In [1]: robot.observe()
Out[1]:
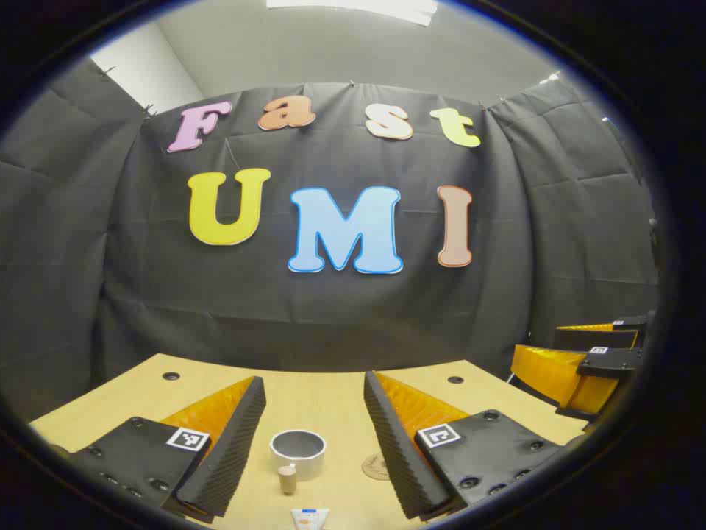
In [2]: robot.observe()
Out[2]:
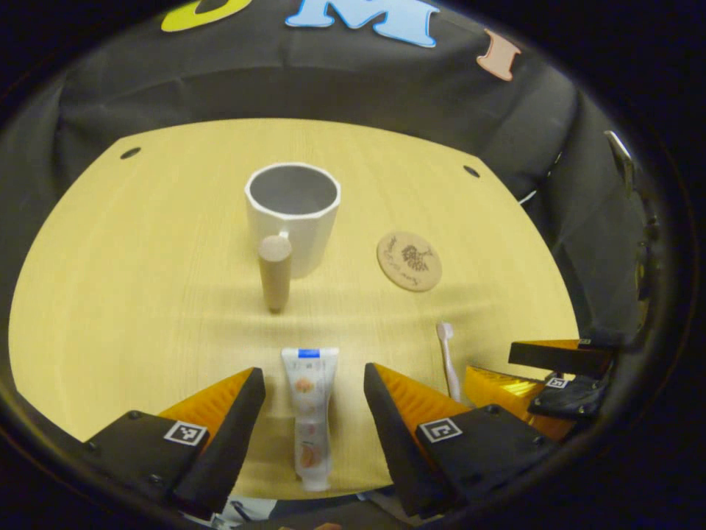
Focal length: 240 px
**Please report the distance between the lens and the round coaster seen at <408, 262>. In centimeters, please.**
29.3

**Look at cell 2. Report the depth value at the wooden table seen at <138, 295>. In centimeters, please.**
16.6

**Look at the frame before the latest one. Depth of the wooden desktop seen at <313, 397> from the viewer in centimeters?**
50.7

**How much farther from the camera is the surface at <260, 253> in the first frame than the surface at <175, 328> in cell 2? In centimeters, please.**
49.5

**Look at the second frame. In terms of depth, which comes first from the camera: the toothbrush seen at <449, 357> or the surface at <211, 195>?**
toothbrush seen at <449, 357>

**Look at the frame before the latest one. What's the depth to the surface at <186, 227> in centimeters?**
61.8

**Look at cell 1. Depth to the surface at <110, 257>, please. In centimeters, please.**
54.2

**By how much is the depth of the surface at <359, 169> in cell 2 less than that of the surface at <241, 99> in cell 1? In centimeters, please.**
22.8

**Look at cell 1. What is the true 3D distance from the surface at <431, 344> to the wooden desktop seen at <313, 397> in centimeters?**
44.3

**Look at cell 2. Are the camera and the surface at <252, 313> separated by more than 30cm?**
nope

